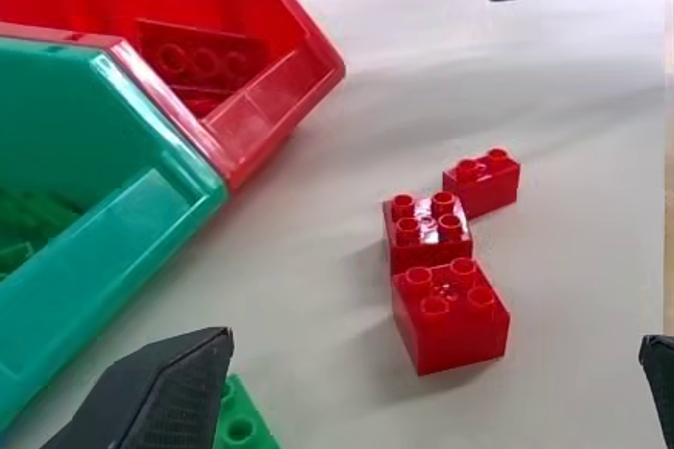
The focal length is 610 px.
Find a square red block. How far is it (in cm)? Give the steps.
Pixel: (426, 227)
Edge pixels: (386, 236), (466, 220)
Size in the image = √((466 − 386)² + (236 − 220)²) = 82 px
Physical size ≈ 3.0 cm
Depth = focal length × physical size ÷ size in the image = 610 × 3.0 ÷ 82 = 22.3 cm
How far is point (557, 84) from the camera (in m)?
0.342
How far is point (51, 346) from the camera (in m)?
0.174
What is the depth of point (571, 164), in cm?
28.3
